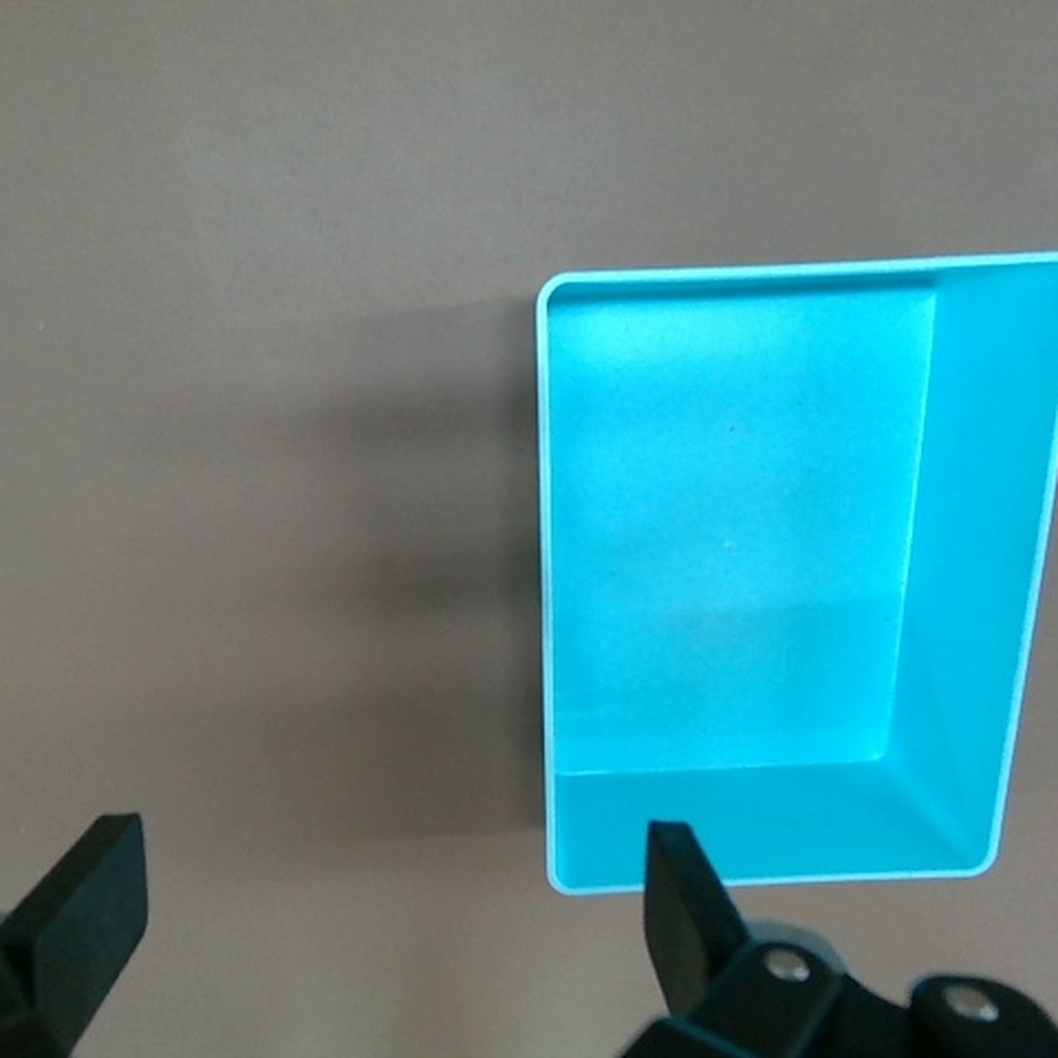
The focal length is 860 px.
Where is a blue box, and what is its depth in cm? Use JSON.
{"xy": [799, 457], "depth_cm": 49.1}
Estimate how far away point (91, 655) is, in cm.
52.1
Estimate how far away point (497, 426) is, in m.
0.485
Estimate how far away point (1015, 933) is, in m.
0.582
